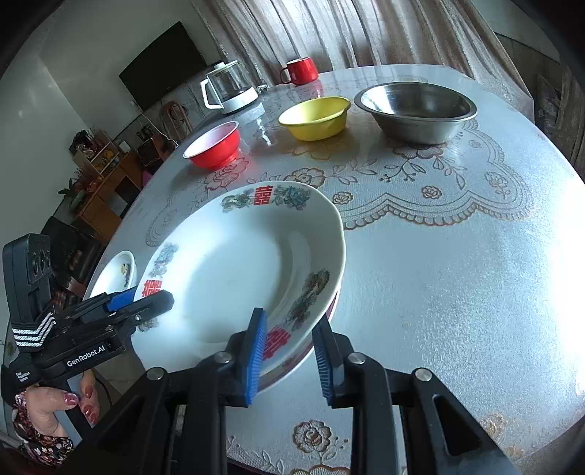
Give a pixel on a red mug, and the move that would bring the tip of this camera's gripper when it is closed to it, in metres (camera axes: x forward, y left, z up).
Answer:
(300, 71), offset (0.396, -0.039, 0.607)

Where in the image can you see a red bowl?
[214, 150]

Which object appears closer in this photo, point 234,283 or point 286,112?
point 234,283

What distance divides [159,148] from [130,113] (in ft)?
2.225

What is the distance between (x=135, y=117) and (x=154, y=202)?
258.8cm

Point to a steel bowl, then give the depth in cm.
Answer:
(417, 110), 25.6 cm

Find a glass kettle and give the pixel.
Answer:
(229, 88)

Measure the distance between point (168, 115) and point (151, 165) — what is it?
2.341 ft

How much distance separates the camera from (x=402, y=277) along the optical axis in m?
0.154

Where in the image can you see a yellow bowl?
(314, 117)

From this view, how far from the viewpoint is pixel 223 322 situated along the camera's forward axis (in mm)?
176

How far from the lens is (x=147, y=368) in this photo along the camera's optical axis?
0.139 meters

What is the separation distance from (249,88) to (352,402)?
2.542ft

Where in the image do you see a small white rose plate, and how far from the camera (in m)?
(119,272), 0.302 m

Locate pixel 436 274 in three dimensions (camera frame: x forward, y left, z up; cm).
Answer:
(14.4, -11.4, -1.4)

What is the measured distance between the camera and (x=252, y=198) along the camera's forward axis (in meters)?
0.214

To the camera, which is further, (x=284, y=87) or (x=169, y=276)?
(x=284, y=87)

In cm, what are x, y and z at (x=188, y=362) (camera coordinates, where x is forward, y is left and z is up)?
(15.3, 8.0, -8.6)

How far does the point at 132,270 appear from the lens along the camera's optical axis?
0.249 meters

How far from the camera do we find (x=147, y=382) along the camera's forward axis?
60 millimetres

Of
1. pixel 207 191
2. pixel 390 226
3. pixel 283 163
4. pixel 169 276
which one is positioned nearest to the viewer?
pixel 390 226

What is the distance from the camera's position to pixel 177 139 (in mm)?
2052

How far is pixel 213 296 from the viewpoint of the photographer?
196 mm
